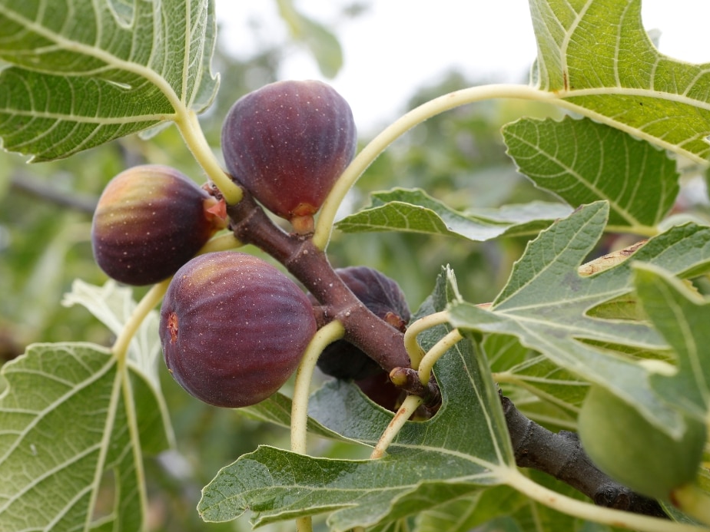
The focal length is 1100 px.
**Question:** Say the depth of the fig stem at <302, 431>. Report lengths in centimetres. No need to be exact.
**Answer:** 32 cm.

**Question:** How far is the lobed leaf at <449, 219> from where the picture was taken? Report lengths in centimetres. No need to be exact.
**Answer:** 38 cm.

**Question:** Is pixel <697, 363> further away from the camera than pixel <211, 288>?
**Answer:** Nope.

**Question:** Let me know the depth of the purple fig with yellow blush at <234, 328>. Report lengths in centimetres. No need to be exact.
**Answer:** 32 cm.

